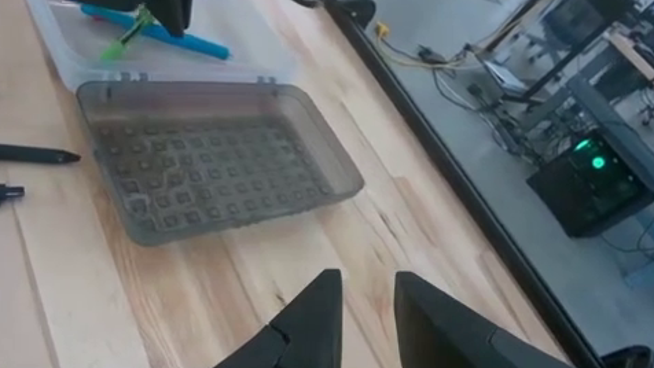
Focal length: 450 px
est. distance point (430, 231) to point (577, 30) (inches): 134.4
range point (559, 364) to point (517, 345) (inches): 0.3
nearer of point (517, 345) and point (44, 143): point (517, 345)
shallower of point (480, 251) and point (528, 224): point (480, 251)
